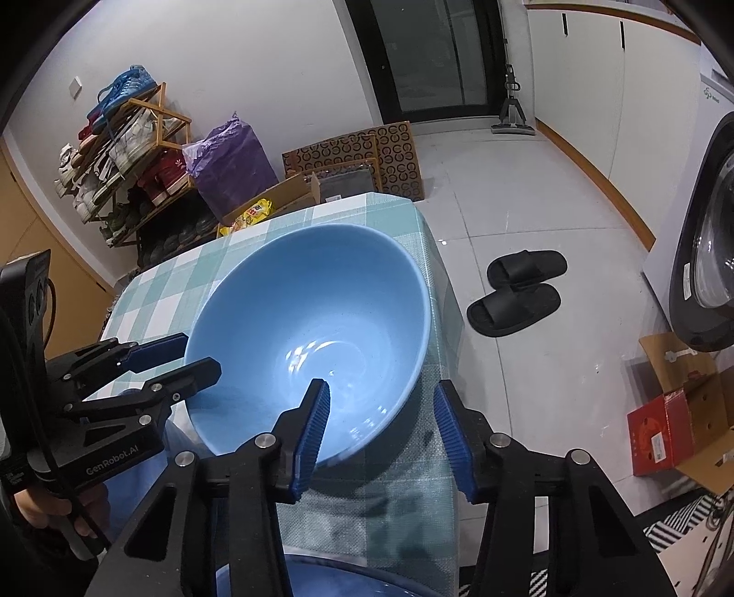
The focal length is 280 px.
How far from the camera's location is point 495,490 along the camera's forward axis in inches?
2.46

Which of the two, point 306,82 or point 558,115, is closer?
point 306,82

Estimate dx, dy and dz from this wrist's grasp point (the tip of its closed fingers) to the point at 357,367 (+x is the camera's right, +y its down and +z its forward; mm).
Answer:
(-19, 1, 83)

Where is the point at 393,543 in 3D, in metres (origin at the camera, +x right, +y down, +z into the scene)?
(0.009, 0.152, 0.145)

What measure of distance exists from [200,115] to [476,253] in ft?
3.756

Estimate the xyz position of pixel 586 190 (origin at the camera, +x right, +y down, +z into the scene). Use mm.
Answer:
(897, -555, 892)

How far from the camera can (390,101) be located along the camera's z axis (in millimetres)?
1250

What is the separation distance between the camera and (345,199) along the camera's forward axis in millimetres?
366

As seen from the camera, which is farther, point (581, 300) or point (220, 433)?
point (581, 300)

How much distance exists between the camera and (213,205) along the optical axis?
75.7 centimetres

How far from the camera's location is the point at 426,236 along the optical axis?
294mm

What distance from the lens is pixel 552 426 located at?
0.521 metres

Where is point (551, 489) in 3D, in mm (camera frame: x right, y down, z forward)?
(52, 52, 62)

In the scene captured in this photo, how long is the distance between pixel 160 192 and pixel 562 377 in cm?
140.0

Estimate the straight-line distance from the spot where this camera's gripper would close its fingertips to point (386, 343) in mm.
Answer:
77

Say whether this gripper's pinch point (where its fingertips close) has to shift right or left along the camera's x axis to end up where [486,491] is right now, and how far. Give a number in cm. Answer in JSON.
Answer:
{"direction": "right", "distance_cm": 2.8}

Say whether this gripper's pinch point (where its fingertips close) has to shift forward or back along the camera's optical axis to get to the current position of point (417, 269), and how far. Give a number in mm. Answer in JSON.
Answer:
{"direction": "forward", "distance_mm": 21}

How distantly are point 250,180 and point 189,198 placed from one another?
39.9 centimetres

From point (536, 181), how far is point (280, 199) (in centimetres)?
103.6

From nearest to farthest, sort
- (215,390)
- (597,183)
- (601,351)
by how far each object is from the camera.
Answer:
1. (215,390)
2. (601,351)
3. (597,183)

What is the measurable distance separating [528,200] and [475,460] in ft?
3.704

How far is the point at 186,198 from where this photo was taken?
3.023 feet

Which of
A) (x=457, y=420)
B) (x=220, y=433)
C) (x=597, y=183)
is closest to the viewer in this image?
(x=457, y=420)

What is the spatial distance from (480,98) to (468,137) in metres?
0.300

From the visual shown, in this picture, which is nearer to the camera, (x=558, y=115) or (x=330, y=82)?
(x=330, y=82)

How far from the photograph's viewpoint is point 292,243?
203mm

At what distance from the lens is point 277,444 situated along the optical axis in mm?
75
